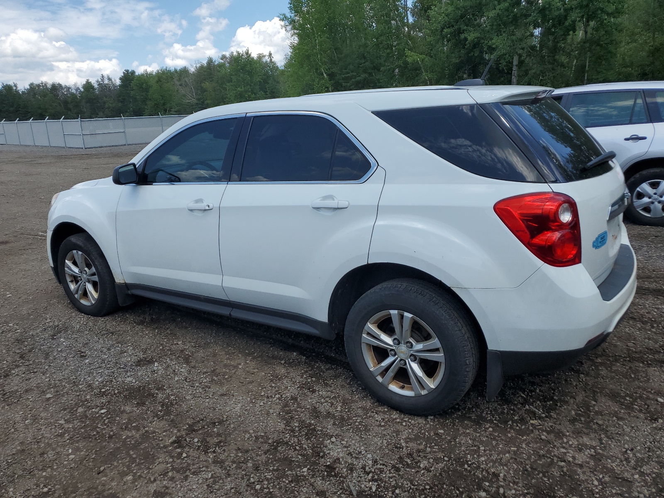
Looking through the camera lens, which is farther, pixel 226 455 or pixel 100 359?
pixel 100 359

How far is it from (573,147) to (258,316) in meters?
2.18

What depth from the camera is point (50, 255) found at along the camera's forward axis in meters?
4.84

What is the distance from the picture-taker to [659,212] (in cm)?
675

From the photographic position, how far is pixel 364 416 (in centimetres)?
298

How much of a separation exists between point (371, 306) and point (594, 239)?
3.89 ft

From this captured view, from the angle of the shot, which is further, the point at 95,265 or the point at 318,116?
the point at 95,265

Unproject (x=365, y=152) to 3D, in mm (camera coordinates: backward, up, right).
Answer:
(-2951, 545, 189)

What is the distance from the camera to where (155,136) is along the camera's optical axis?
32031 mm

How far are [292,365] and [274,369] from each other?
0.13 m

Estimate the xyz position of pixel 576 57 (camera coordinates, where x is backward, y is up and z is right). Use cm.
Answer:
(-3189, 1167, 1494)

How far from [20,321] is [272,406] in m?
2.90

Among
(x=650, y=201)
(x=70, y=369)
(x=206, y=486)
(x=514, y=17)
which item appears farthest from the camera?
(x=514, y=17)

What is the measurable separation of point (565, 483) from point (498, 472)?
29 centimetres

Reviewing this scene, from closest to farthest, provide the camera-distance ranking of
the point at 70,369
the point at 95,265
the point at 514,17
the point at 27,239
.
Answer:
1. the point at 70,369
2. the point at 95,265
3. the point at 27,239
4. the point at 514,17

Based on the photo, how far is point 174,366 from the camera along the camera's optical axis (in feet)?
12.2

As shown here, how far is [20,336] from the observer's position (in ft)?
14.2

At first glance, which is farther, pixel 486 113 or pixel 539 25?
pixel 539 25

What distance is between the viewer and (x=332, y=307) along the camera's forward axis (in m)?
3.12

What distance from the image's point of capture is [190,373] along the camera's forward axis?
11.8 feet

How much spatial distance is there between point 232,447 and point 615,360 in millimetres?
2537

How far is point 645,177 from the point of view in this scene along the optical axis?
262 inches

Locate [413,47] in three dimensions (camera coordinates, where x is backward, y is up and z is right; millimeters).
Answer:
(-41219, 15939, 6405)
